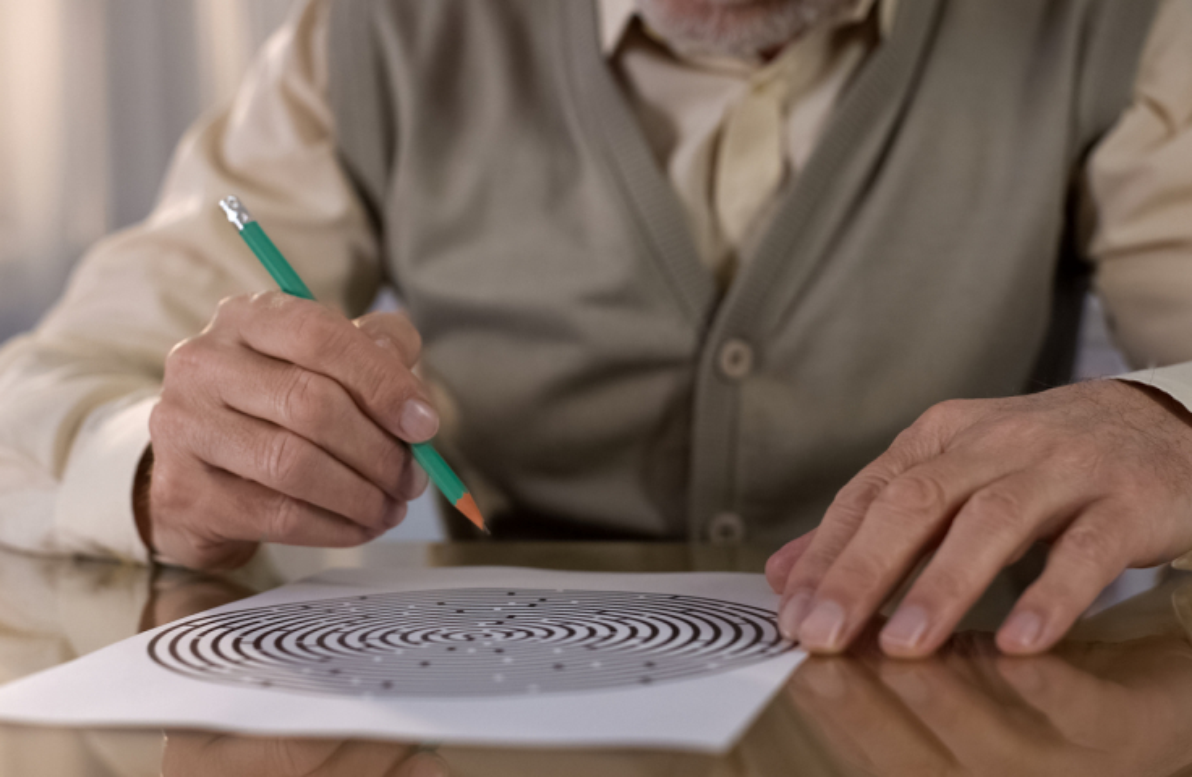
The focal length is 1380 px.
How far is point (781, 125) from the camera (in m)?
0.726
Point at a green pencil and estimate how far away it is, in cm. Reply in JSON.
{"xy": [303, 292], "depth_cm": 52.9}
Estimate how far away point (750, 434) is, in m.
0.699
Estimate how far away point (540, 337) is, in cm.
73.6
